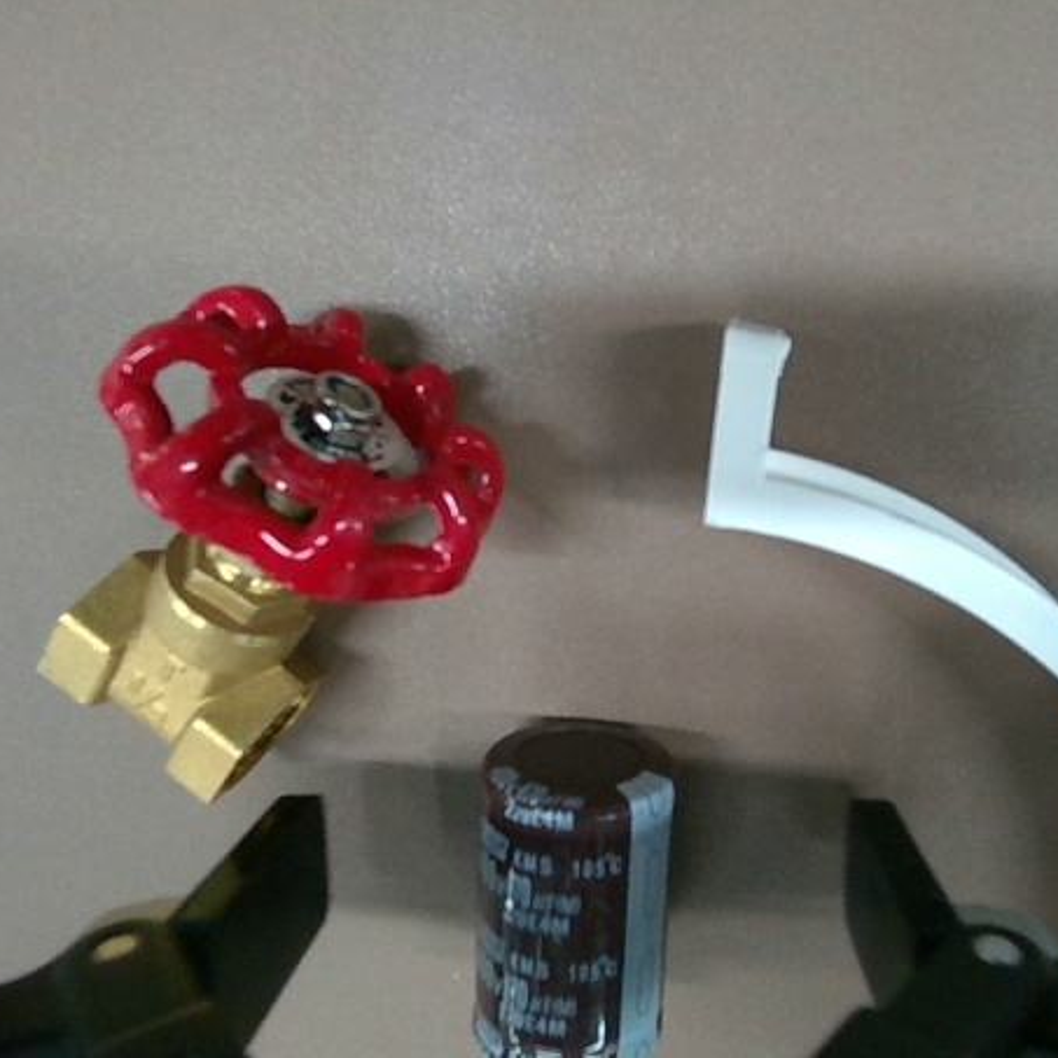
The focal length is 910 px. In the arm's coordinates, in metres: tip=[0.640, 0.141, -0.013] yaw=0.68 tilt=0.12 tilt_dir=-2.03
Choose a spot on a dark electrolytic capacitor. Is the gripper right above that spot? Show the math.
Dark electrolytic capacitor: at (573, 884)
Going straight down, the gripper lands at: (585, 849)
Offset right in the image ~ 0.005 m
Offset up in the image ~ 0.015 m (measured in the arm's xy plane; from this camera angle, the point appears below the landing spot)
Image right, in the arm's axes = (cos(yaw), sin(yaw)) = (cos(0.68), sin(0.68)) = (0.778, 0.629)
Image up, in the arm's axes = (-sin(yaw), cos(yaw)) = (-0.629, 0.778)
Move = offset right * image right + offset up * image up = 0.005 * (0.778, 0.629) + 0.015 * (-0.629, 0.778) = (-0.006, 0.015) m
Target = tip + move = (0.640, 0.141) + (-0.006, 0.015) = (0.634, 0.156) m
Length of the move = sqrt((-0.006)**2 + 0.015**2) = 0.016 m
Lined up (within 0.02 m)? 0.016 < 0.02, so yes
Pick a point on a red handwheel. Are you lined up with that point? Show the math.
Red handwheel: at (297, 440)
Going straight down, the gripper lands at: (585, 849)
Offset right in the image ~ -0.025 m
Offset up in the image ~ 0.078 m
Image right, in the arm's axes = (cos(yaw), sin(yaw)) = (cos(0.68), sin(0.68)) = (0.778, 0.629)
Image up, in the arm's axes = (-sin(yaw), cos(yaw)) = (-0.629, 0.778)
Move = offset right * image right + offset up * image up = -0.025 * (0.778, 0.629) + 0.078 * (-0.629, 0.778) = (-0.069, 0.045) m
Target = tip + move = (0.640, 0.141) + (-0.069, 0.045) = (0.571, 0.186) m
Length of the move = sqrt((-0.069)**2 + 0.045**2) = 0.082 m
Lined up (within 0.02 m)? 0.082 >= 0.02, so no
